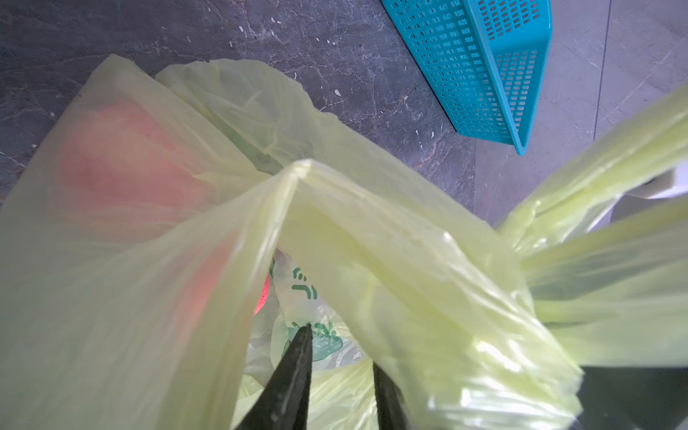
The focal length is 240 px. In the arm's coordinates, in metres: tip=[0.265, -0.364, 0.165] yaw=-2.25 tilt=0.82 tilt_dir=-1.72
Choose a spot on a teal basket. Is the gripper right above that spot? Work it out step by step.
Teal basket: at (478, 43)
Going straight down, the gripper lands at: (226, 258)
Gap right in the image ≈ 0.242 m
Gap up in the image ≈ 0.205 m
Image right, in the arm's axes = (cos(yaw), sin(yaw)) = (cos(-2.25), sin(-2.25)) = (-0.628, -0.778)
Image up, in the arm's axes = (-sin(yaw), cos(yaw)) = (0.778, -0.628)
Move = gap right × image right + gap up × image up = 0.242 × (-0.628, -0.778) + 0.205 × (0.778, -0.628) = (0.008, -0.317) m
New position = tip + move = (0.265, -0.364) + (0.008, -0.317) = (0.273, -0.681) m
Length of the move = √(0.008² + (-0.317)²) = 0.317 m
Lined up (within 0.02 m)? 0.317 ≥ 0.02, so no
